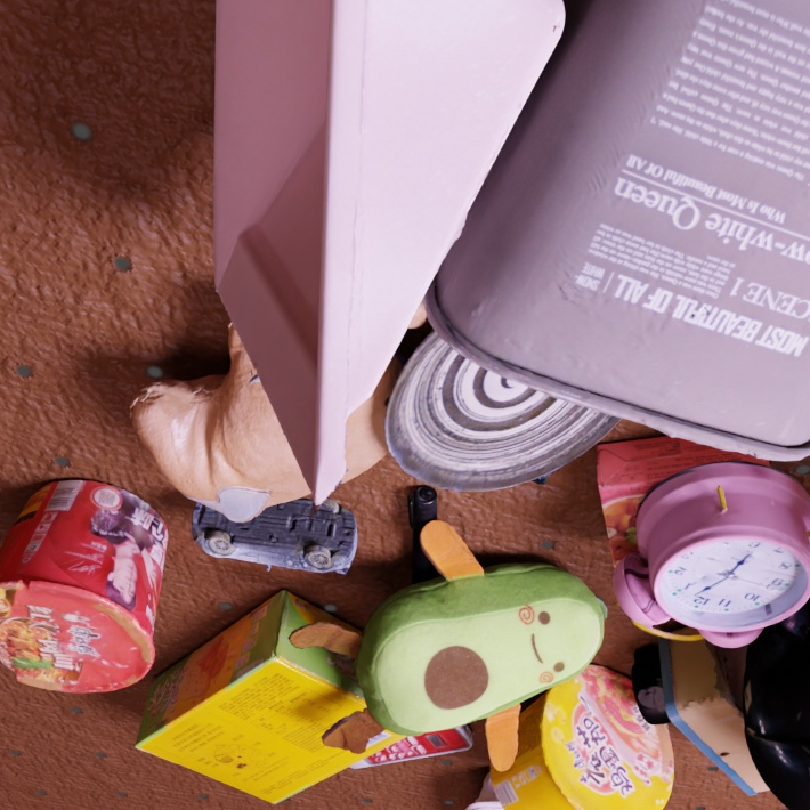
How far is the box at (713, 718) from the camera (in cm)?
87.6
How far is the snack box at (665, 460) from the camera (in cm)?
73.9
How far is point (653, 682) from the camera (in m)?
0.870
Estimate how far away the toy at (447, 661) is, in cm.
79.9
